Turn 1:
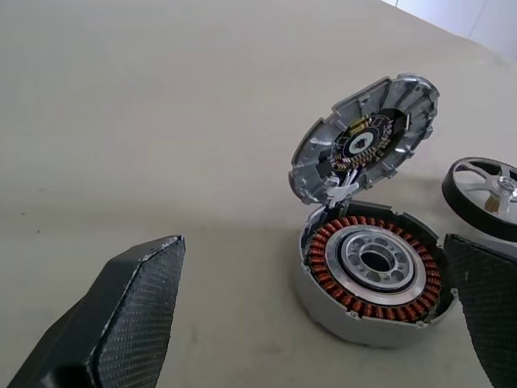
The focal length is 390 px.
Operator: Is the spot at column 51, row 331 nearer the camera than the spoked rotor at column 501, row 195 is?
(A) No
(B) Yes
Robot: B
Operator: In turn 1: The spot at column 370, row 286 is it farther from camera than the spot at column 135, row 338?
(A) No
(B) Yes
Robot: B
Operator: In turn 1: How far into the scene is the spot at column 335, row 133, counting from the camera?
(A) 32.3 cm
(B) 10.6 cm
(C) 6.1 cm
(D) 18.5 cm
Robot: D
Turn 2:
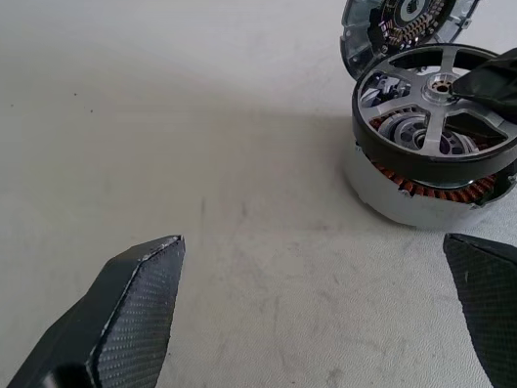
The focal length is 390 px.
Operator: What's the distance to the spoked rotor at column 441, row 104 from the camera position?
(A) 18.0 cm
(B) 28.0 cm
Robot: A
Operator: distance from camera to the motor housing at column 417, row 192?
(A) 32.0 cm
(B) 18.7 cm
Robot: B
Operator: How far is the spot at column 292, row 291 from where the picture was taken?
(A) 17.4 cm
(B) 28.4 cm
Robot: A
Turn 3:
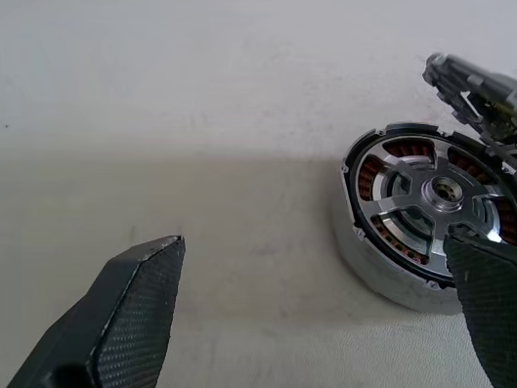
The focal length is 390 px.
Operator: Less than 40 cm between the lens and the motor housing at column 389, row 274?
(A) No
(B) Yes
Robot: B
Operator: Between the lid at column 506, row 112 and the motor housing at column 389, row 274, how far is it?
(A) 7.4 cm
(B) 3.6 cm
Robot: A
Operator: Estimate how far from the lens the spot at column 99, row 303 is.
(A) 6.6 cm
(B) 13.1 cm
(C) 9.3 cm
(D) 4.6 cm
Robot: A
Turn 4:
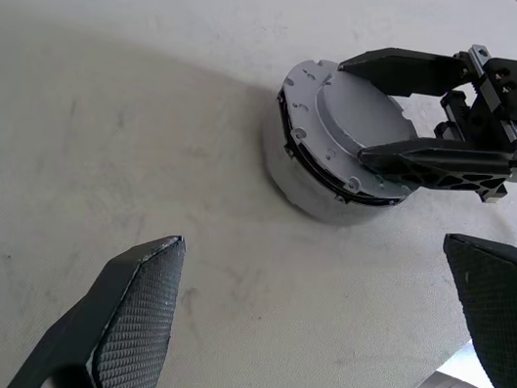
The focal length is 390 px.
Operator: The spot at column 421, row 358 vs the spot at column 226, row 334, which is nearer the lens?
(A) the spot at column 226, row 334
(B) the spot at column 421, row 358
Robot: A
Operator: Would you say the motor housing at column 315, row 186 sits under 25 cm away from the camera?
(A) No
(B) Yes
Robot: B
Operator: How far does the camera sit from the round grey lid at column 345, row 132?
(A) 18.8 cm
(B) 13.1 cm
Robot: A
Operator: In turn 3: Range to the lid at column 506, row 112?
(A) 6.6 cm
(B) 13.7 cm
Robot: B
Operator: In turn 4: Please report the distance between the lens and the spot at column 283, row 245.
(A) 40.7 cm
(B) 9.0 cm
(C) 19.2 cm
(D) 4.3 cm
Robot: C
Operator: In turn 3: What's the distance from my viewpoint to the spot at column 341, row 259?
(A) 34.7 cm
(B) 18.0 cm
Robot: B
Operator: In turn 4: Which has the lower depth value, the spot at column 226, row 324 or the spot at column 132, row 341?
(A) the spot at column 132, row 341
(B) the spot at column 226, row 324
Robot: A
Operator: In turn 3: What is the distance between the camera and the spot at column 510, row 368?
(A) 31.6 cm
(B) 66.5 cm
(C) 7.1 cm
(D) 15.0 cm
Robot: C
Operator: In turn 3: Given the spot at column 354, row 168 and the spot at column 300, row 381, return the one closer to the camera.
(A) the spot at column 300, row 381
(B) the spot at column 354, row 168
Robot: A
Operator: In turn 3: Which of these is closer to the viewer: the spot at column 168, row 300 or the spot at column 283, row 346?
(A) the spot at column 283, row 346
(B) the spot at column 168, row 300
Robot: B
